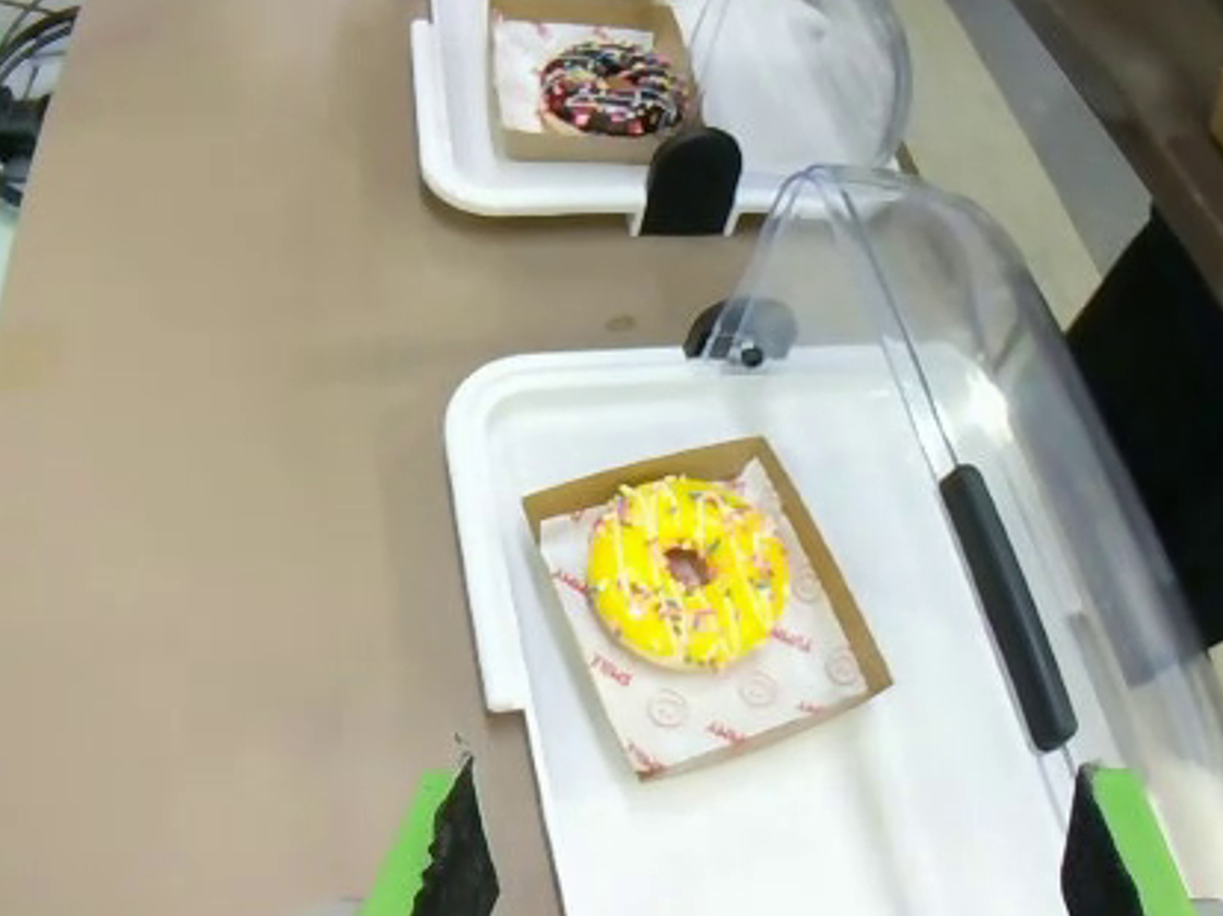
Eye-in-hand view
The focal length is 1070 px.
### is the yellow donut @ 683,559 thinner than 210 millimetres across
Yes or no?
Yes

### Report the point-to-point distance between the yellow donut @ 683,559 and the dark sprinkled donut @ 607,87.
~319 millimetres

